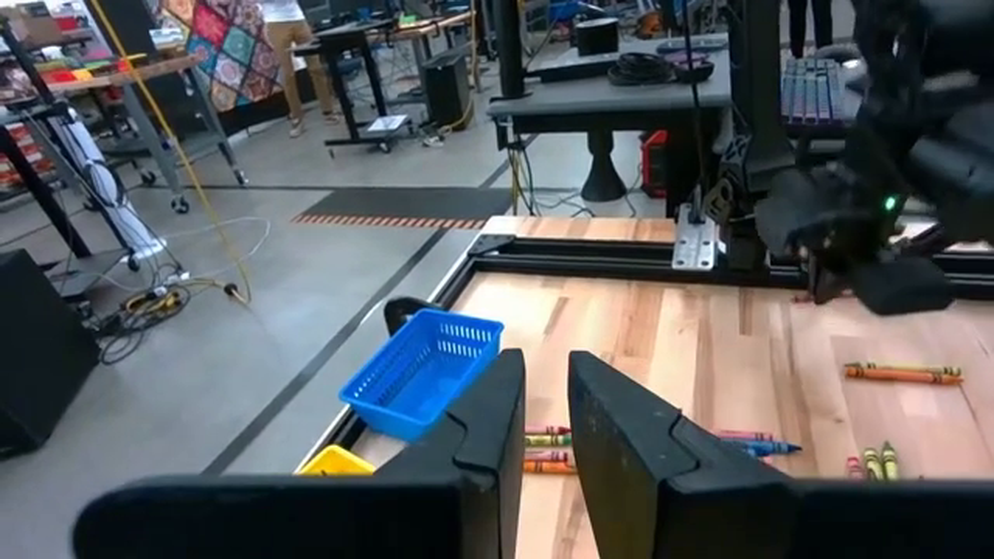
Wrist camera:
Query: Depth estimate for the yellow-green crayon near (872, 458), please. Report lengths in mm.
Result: Approx. 405 millimeters
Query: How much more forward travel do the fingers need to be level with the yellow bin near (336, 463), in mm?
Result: Approx. 253 millimeters
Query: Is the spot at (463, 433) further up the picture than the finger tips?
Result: No
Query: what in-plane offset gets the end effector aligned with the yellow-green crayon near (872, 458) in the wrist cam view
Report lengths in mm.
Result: Right by 290 millimeters; down by 216 millimeters
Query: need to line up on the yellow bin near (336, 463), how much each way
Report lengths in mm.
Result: Left by 152 millimeters; down by 235 millimeters
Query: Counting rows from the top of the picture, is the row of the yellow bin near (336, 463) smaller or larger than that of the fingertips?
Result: Larger
